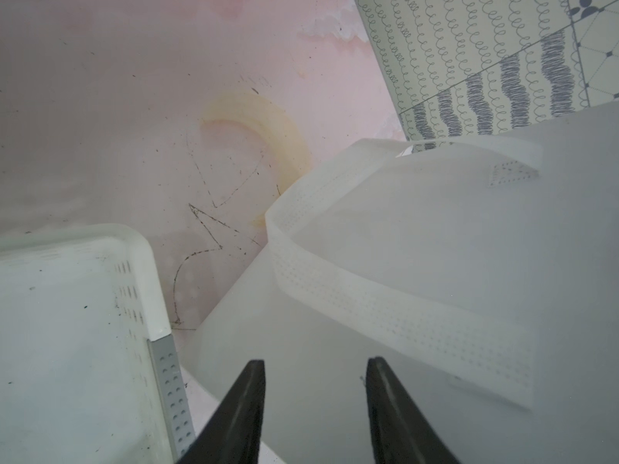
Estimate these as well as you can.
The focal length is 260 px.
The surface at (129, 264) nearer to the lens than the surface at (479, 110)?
yes
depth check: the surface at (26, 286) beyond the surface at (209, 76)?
no
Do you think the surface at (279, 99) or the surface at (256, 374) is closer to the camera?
The surface at (256, 374).
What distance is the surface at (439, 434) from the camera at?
Roughly 82 millimetres from the viewpoint.
